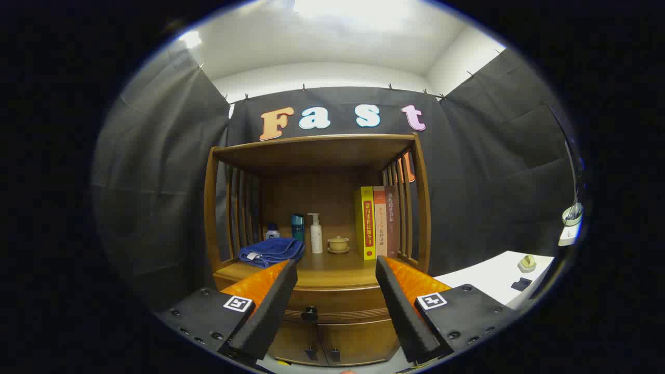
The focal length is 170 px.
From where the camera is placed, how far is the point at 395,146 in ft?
1.469

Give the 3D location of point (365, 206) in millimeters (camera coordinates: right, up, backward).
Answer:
(93, -49, -549)

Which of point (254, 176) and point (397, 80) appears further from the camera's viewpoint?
point (397, 80)

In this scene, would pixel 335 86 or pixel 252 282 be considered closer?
pixel 252 282

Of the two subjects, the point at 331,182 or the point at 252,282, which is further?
the point at 331,182

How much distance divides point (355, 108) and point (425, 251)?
1297 mm

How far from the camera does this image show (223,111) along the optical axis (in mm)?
1115

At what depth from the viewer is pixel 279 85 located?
1332 mm

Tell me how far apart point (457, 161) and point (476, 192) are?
1.110 feet

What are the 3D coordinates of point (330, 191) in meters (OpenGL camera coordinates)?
(-0.026, 0.012, -0.724)

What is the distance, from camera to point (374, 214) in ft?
1.790

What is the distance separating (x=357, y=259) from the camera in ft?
1.765

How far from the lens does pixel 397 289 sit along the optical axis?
0.276 ft

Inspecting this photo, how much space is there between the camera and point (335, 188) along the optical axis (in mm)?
726

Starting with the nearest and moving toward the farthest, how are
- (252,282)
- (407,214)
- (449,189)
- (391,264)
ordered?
(252,282) → (391,264) → (407,214) → (449,189)

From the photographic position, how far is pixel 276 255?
461 mm

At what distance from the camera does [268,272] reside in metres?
0.112

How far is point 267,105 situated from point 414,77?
5.827 feet

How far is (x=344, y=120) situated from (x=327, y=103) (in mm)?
266

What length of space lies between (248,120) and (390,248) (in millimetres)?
1501

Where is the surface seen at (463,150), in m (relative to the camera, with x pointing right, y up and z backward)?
(1.085, 0.422, -1.115)

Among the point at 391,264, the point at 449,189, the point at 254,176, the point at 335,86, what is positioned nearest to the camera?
the point at 391,264

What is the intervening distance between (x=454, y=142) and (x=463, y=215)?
70.3cm
